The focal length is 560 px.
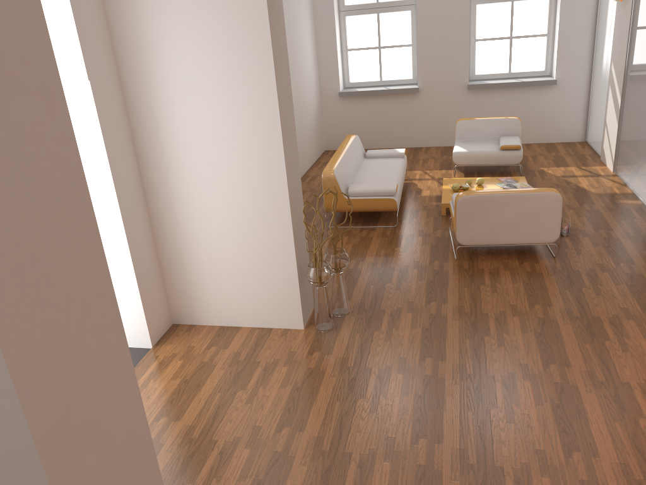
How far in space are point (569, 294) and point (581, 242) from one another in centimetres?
113

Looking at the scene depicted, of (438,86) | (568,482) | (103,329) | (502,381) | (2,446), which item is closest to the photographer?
(2,446)

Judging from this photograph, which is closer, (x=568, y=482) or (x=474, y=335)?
(x=568, y=482)

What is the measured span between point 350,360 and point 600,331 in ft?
5.90

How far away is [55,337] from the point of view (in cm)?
165

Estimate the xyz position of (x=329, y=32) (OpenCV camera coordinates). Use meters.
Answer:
(0.11, -3.43, 9.16)

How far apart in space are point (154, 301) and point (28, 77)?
2.97m

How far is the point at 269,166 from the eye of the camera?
3.89 m

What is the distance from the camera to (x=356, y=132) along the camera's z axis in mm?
9703

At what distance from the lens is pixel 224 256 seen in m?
4.25

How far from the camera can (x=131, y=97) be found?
3.91 metres

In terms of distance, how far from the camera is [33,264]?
1561 mm

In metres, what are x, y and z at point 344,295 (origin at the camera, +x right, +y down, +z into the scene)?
(0.17, 0.42, 4.45)

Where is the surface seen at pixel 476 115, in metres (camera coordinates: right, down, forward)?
(2.52, -2.08, 9.17)

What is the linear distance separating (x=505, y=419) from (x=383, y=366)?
0.88m

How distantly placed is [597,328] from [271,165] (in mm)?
2605

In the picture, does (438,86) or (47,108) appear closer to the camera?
(47,108)

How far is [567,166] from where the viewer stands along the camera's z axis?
779 cm

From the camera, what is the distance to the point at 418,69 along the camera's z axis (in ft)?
29.8

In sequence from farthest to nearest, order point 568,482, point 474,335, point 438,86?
point 438,86, point 474,335, point 568,482

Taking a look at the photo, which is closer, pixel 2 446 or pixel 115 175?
pixel 2 446

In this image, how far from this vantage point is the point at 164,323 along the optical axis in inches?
177

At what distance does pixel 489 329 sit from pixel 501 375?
0.57 metres
